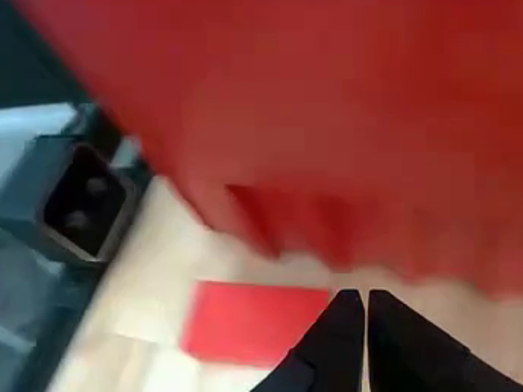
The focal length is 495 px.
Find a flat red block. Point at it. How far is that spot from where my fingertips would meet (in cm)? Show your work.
Where the fingertips would meet: pixel (374, 316), depth ≈ 10.9 cm
Flat red block: pixel (253, 323), depth ≈ 19.7 cm
Ahead = object depth − fingertip depth = 19.7 − 10.9 = 8.8 cm
Right of the fingertips ≈ -4.0 cm
Down from the fingertips ≈ 1.8 cm
Distance = √(ahead² + right² + down²) = √(8.8² + (-4.0)² + 1.8²) = 9.8 cm
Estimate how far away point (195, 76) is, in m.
0.129
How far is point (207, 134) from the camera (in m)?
0.152
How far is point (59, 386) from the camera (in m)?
0.214
